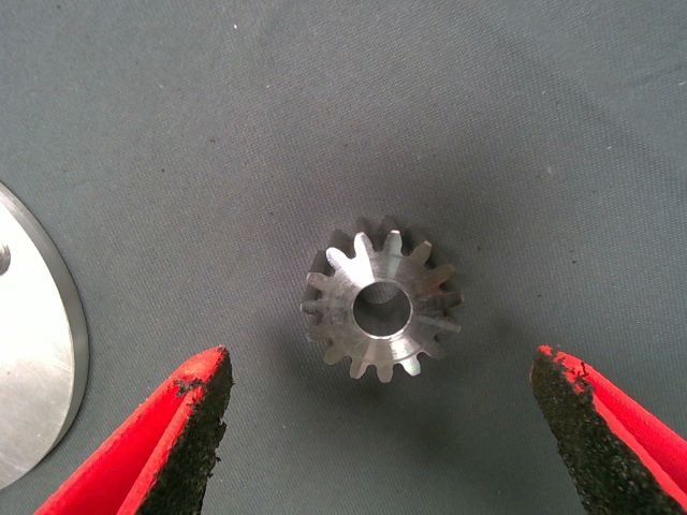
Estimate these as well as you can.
Q: How long would a straight line from pixel (484, 117) to pixel (324, 472) be? Use centimetres.
A: 13
Q: Is pixel (181, 483) in excess of 3 cm from the lens? Write 1 for yes and 0 for no.
A: 1
Q: distance from camera to pixel (469, 296)? Use centimetres.
A: 13
Q: From the camera, how far is pixel (657, 436)? Use centimetres.
A: 7
Q: distance camera pixel (484, 117)
Use centimetres.
A: 12
